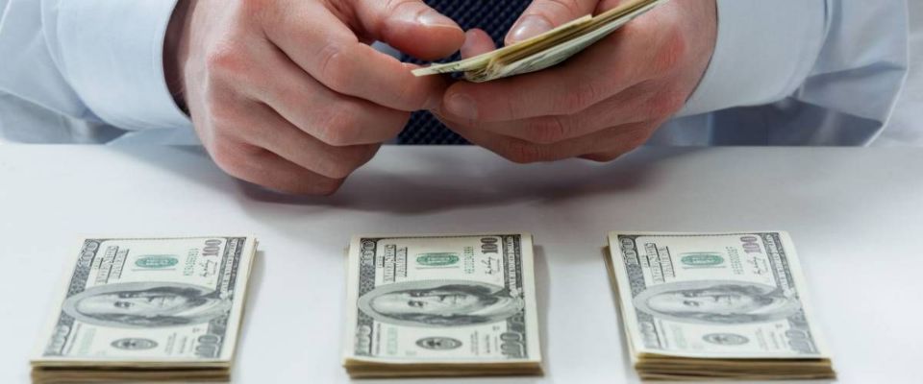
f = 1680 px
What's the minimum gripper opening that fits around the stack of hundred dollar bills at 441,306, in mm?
about 67mm
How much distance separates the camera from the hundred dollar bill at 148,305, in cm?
about 60cm
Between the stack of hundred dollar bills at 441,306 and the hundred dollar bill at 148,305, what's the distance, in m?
about 0.10m
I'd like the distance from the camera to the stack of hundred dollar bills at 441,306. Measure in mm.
about 596mm
